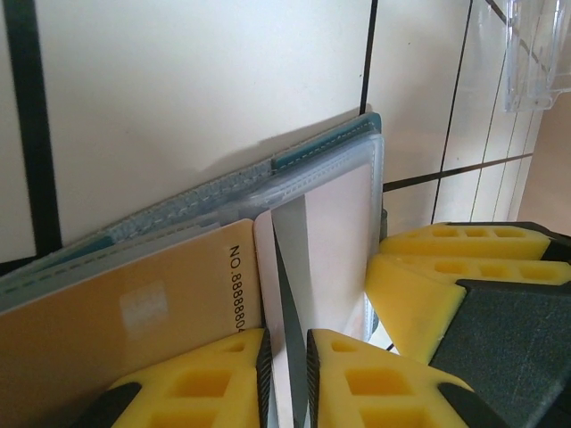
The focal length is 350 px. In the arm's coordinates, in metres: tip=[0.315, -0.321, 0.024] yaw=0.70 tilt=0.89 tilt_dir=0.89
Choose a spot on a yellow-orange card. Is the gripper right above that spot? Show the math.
Yellow-orange card: at (134, 312)
Spot straight below the gripper: (280, 339)
Offset right in the picture ≈ -0.035 m
Offset up in the picture ≈ 0.025 m
Picture right, in the arm's axes = (cos(yaw), sin(yaw)) = (cos(0.70), sin(0.70)) = (0.765, 0.644)
Picture up, in the arm's axes = (-sin(yaw), cos(yaw)) = (-0.644, 0.765)
Move = offset right * picture right + offset up * picture up = -0.035 * (0.765, 0.644) + 0.025 * (-0.644, 0.765) = (-0.043, -0.003) m
Target = tip + move = (0.315, -0.321) + (-0.043, -0.003) = (0.272, -0.324) m
Length of the move = sqrt((-0.043)^2 + (-0.003)^2) = 0.043 m
Lined up (within 0.02 m)? 0.043 >= 0.02, so no
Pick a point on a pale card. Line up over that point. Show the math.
Pale card: at (266, 285)
Spot straight below the gripper: (280, 339)
Offset right in the picture ≈ -0.005 m
Offset up in the picture ≈ 0.019 m
Picture right, in the arm's axes = (cos(yaw), sin(yaw)) = (cos(0.70), sin(0.70)) = (0.765, 0.644)
Picture up, in the arm's axes = (-sin(yaw), cos(yaw)) = (-0.644, 0.765)
Move = offset right * picture right + offset up * picture up = -0.005 * (0.765, 0.644) + 0.019 * (-0.644, 0.765) = (-0.016, 0.011) m
Target = tip + move = (0.315, -0.321) + (-0.016, 0.011) = (0.299, -0.310) m
Length of the move = sqrt((-0.016)^2 + 0.011^2) = 0.019 m
Lined up before moving (within 0.02 m)? 0.019 < 0.02, so yes
